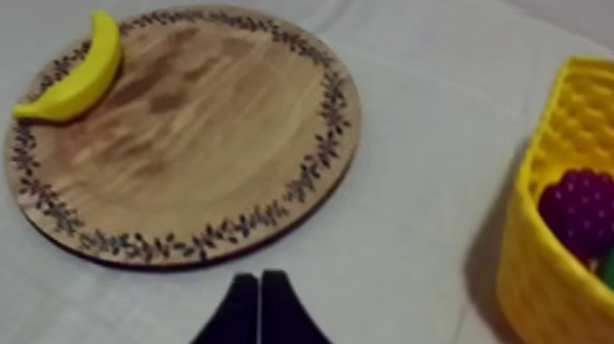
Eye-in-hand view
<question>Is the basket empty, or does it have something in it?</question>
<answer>It has something in it.</answer>
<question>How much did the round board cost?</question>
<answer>The photo can't show that.</answer>
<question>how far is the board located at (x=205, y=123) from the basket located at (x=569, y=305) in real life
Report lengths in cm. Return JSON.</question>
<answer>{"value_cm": 30.5}</answer>
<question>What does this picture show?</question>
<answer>A yellow banana rests on the edge of a round wooden board with a leafy border, beside a yellow basket holding a purple bunch of grapes, all on a pale cloth-like surface.</answer>
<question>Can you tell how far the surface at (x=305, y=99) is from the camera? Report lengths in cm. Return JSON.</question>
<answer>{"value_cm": 43.0}</answer>
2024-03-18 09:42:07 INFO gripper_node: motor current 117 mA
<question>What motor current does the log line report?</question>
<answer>The log line reports a motor current of 117 mA.</answer>
